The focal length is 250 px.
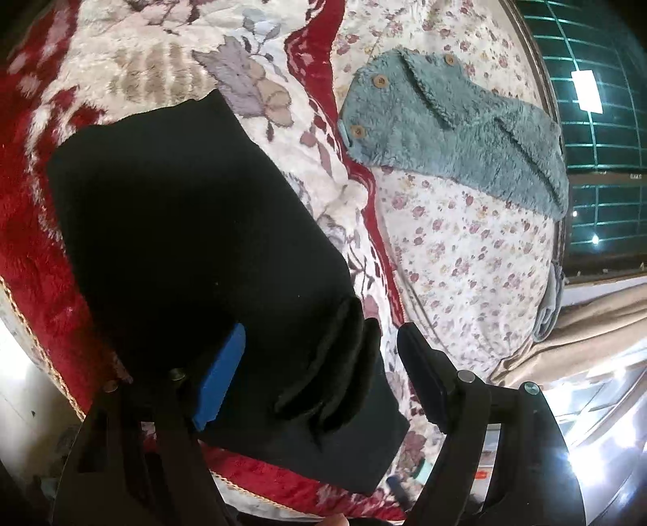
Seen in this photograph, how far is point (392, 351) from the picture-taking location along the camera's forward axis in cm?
43.1

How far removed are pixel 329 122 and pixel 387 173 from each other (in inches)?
7.03

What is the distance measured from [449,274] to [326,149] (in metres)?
0.454

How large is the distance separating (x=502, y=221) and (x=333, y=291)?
1.912 ft

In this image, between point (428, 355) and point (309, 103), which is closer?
point (428, 355)

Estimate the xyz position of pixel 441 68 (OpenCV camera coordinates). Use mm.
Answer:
(242, -392, 338)

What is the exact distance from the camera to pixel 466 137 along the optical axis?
414 mm

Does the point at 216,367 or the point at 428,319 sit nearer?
the point at 216,367

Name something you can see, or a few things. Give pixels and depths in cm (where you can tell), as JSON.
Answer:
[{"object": "bed", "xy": [464, 251], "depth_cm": 55.6}, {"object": "folded pants", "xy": [194, 251]}]

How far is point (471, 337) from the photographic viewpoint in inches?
28.52

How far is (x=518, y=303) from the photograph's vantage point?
0.624 meters

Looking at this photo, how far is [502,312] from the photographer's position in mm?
652

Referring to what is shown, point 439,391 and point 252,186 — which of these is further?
point 252,186

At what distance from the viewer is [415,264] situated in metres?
0.547

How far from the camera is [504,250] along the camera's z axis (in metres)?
0.548

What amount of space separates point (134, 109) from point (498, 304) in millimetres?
895

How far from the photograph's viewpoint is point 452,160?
0.428m

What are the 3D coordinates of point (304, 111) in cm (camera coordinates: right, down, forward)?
(-1.9, -18.9, 26.5)
